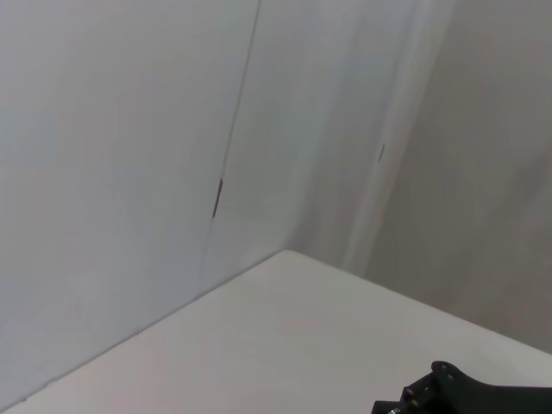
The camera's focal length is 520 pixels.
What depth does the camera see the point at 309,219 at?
About 872 millimeters.
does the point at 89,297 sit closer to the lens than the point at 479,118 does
Yes
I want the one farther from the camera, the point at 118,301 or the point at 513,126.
The more distant is the point at 513,126.
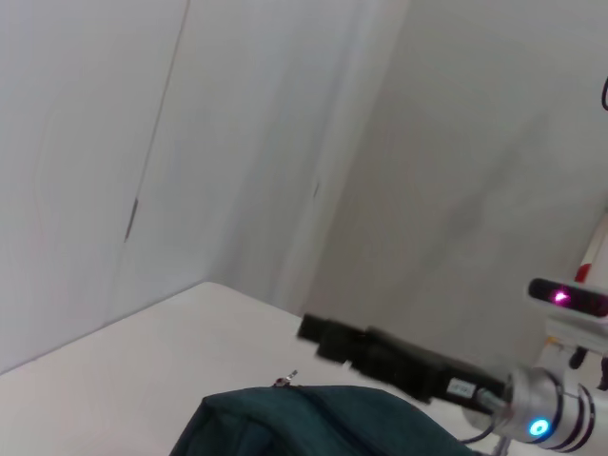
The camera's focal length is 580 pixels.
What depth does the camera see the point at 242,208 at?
About 861 millimeters.
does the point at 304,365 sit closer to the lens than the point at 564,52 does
Yes
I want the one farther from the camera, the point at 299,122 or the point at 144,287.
The more distant is the point at 299,122.
